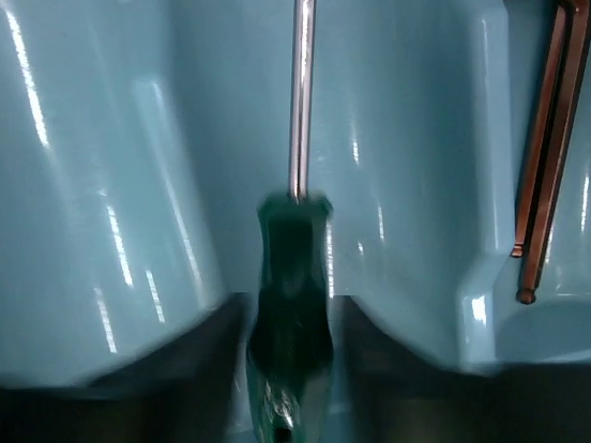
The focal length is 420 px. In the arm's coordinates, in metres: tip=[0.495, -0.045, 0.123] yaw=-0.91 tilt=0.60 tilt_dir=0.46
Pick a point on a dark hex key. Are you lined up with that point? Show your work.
Dark hex key: pixel (552, 152)
Where the gripper would land if lowered vertically: (291, 302)
Gap right in the picture ≈ 0.142 m
Gap up in the picture ≈ 0.048 m
Picture right, in the arm's axes = (cos(yaw), sin(yaw)) = (cos(-0.91), sin(-0.91)) = (0.614, -0.790)
Picture up, in the arm's axes = (-sin(yaw), cos(yaw)) = (0.790, 0.614)
Move = gap right * picture right + gap up * picture up = 0.142 * (0.614, -0.790) + 0.048 * (0.790, 0.614) = (0.125, -0.083) m
Goal = tip + move = (0.495, -0.045) + (0.125, -0.083) = (0.620, -0.128) m
Distance to move = sqrt(0.125^2 + (-0.083)^2) = 0.150 m
Lined up (within 0.02 m)? 0.150 >= 0.02, so no
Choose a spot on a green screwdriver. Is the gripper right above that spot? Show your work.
Green screwdriver: pixel (290, 334)
Where the gripper would land if lowered vertically: (291, 302)
Gap right in the picture ≈ -0.004 m
Gap up in the picture ≈ 0.003 m
Picture right, in the arm's axes = (cos(yaw), sin(yaw)) = (cos(-0.91), sin(-0.91)) = (0.614, -0.790)
Picture up, in the arm's axes = (-sin(yaw), cos(yaw)) = (0.790, 0.614)
Move = gap right * picture right + gap up * picture up = -0.004 * (0.614, -0.790) + 0.003 * (0.790, 0.614) = (0.000, 0.005) m
Goal = tip + move = (0.495, -0.045) + (0.000, 0.005) = (0.495, -0.040) m
Distance to move = sqrt(0.000^2 + 0.005^2) = 0.005 m
Lined up (within 0.02 m)? 0.005 < 0.02, so yes
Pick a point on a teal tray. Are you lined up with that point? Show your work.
Teal tray: pixel (76, 205)
Where the gripper would land if lowered vertically: (291, 302)
Gap right in the picture ≈ -0.098 m
Gap up in the picture ≈ 0.022 m
Picture right, in the arm's axes = (cos(yaw), sin(yaw)) = (cos(-0.91), sin(-0.91)) = (0.614, -0.790)
Picture up, in the arm's axes = (-sin(yaw), cos(yaw)) = (0.790, 0.614)
Move = gap right * picture right + gap up * picture up = -0.098 * (0.614, -0.790) + 0.022 * (0.790, 0.614) = (-0.043, 0.091) m
Goal = tip + move = (0.495, -0.045) + (-0.043, 0.091) = (0.452, 0.046) m
Distance to move = sqrt((-0.043)^2 + 0.091^2) = 0.101 m
Lined up (within 0.02 m)? 0.101 >= 0.02, so no
